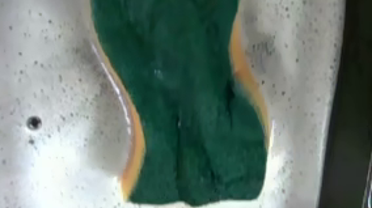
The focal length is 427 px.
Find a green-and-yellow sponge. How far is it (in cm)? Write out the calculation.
Position in the image: (182, 76)
Opposite edges: (112, 76), (248, 68)
Size in pixels = √((248 − 112)² + (76 − 68)²) = 136 px
True size ≈ 6.0 cm
Distance = focal length × true size / size in pixels = 427 × 6.0 / 136 = 18.8 cm
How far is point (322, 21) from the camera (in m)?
0.20
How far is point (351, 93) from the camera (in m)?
0.20
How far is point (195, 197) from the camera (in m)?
0.19
